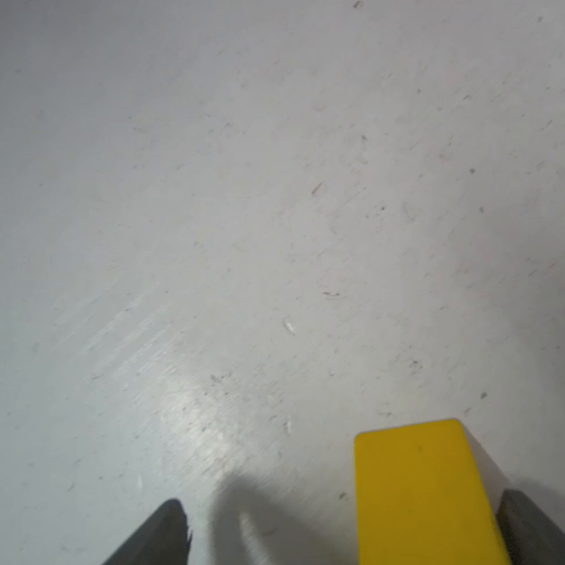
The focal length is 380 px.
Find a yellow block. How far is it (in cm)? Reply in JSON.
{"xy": [432, 554], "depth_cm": 8.0}
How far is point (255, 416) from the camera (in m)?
0.107
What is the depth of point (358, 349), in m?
0.108
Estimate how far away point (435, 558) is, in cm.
7.9
